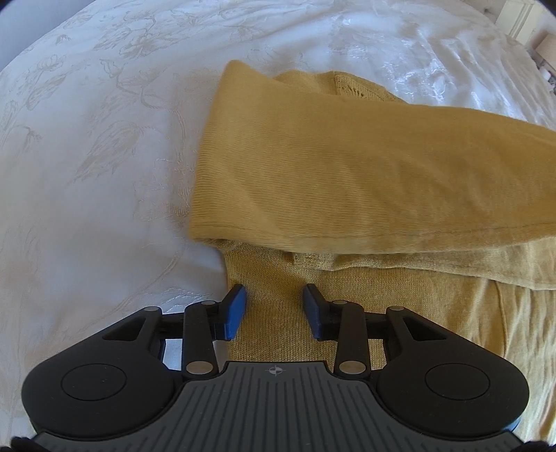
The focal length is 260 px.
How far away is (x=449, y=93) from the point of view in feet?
0.78

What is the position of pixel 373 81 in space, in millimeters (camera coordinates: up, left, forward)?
(152, -99, 214)

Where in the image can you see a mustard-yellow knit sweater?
[347, 180]

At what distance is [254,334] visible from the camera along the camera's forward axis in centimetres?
12.8

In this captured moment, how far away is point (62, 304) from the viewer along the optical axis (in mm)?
116

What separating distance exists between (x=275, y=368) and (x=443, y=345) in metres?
0.05

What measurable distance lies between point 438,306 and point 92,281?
0.22m

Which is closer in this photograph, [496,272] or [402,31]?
[496,272]

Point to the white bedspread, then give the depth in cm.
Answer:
(87, 156), 15.2 cm

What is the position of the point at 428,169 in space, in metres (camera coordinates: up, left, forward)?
(0.036, -0.087, 0.125)

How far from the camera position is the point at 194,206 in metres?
0.12

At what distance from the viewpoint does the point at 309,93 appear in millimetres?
162

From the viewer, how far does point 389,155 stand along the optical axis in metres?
0.13

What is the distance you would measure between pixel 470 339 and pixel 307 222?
143mm

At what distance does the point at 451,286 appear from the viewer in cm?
14.4

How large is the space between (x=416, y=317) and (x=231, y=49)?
0.28 metres

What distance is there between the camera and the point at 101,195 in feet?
0.47

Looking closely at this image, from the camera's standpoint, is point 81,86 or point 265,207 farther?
point 81,86

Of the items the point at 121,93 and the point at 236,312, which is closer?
the point at 236,312
